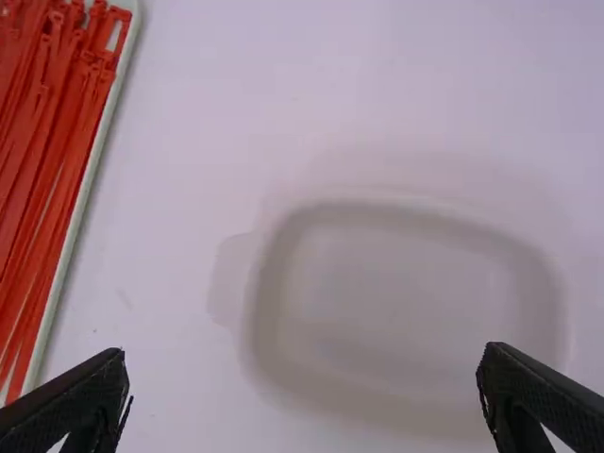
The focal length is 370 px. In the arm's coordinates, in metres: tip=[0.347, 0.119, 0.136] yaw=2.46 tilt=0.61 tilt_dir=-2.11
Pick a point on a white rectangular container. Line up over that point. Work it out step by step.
White rectangular container: at (396, 302)
Going straight down, the gripper lands at: (330, 315)
Error right in the picture ~ 0.046 m
Error up in the picture ~ 0.009 m
Picture right, in the arm's axes = (cos(yaw), sin(yaw)) = (cos(2.46), sin(2.46)) = (-0.777, 0.630)
Picture up, in the arm's axes = (-sin(yaw), cos(yaw)) = (-0.630, -0.777)
Move = error right * picture right + error up * picture up = 0.046 * (-0.777, 0.630) + 0.009 * (-0.630, -0.777) = (-0.041, 0.022) m
New position = tip + move = (0.347, 0.119) + (-0.041, 0.022) = (0.306, 0.141) m
Length of the move = sqrt((-0.041)**2 + 0.022**2) = 0.047 m
Already lined up (within 0.02 m)? 0.047 >= 0.02, so no
